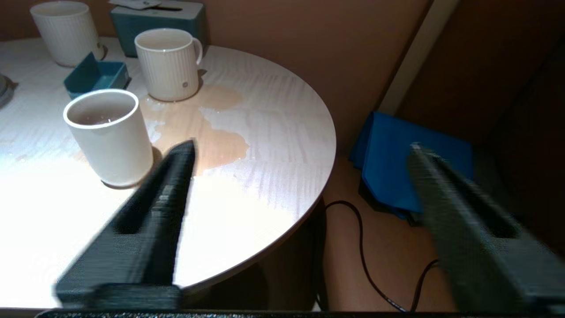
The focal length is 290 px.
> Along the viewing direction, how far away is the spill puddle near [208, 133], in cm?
45
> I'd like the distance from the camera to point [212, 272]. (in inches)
11
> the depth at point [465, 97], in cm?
71
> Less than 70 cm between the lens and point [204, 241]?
Yes.
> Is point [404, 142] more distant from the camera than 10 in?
Yes.
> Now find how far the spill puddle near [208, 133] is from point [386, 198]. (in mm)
452
